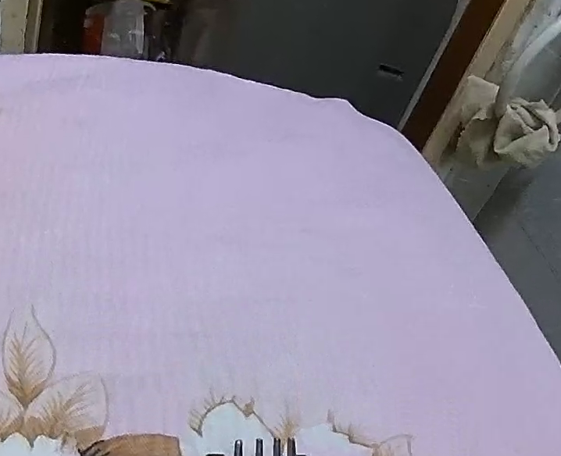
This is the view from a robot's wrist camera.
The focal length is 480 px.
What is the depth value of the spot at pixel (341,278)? It's roughly 8.5in from the lens.
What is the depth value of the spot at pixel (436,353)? It's roughly 8.0in from the lens.
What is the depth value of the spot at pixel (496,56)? It's roughly 27.7in from the lens.
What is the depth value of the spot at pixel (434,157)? It's roughly 33.1in from the lens.
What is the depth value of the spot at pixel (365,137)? It's roughly 14.1in from the lens.
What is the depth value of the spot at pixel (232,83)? It's roughly 13.4in from the lens.
